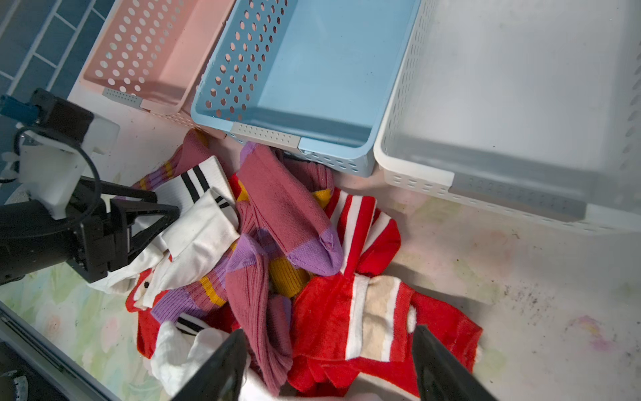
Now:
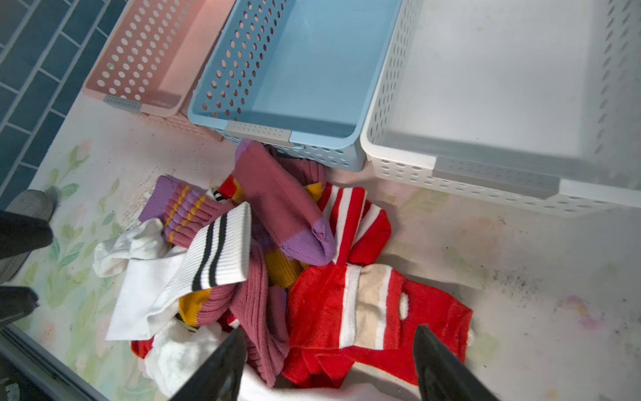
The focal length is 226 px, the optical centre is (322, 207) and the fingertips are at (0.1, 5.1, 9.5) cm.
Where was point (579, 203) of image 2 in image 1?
[602, 225]
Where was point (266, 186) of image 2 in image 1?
[273, 191]
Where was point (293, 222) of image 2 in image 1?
[300, 230]
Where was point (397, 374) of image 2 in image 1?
[402, 386]
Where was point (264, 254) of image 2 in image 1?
[269, 261]
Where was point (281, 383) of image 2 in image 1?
[286, 391]
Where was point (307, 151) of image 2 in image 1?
[316, 156]
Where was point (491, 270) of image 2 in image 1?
[502, 285]
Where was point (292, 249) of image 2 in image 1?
[299, 259]
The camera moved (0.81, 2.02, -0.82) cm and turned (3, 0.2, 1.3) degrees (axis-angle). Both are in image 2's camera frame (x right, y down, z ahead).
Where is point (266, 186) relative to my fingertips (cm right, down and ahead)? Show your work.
In image 1: (273, 191)
Lens distortion: small
With the camera's turn undone = (273, 191) rotated by (-3, -0.2, -1.3) degrees = (272, 204)
Shift in y = 204 - 186 = 18 px
Pixels from centre = 204 - 207 = -3 px
Depth = (focal length * move down - pixels from centre * move ahead) / shift = (226 * 2.02 - (-3) * (-0.82)) / 18 = (456.52 - 2.46) / 18 = 454.06 / 18 = 25.2 cm
Right of the camera: about -6.3 cm
Down from the camera: about -2.2 cm
Offset = (right, down, depth) - fingertips = (-6.3, -2.2, 25.2) - (0.1, 5.1, 9.5) = (-6.4, -7.3, 15.7) cm
Between the fingers? no
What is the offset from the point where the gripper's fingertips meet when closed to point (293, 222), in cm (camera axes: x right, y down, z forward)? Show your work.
In image 1: (300, 230)
Lens distortion: small
With the camera's turn undone = (300, 230) rotated by (-3, -0.2, -1.3) degrees = (300, 243)
Shift in y = 243 - 222 = 21 px
Pixels from centre = 243 - 207 = 36 px
Depth = (focal length * move down - pixels from centre * move ahead) / shift = (226 * 2.02 - 36 * (-0.82)) / 21 = (456.52 - (-29.52)) / 21 = 486.04 / 21 = 23.1 cm
Right of the camera = (x - centre x) * depth / focal length = (293 - 322) * 23.1 / 226 = -3.0 cm
Down from the camera = (y - centre y) * depth / focal length = (222 - 207) * 23.1 / 226 = 1.5 cm
Offset = (right, down, depth) - fingertips = (-3.0, 1.5, 23.1) - (0.1, 5.1, 9.5) = (-3.1, -3.6, 13.6) cm
Between the fingers? no
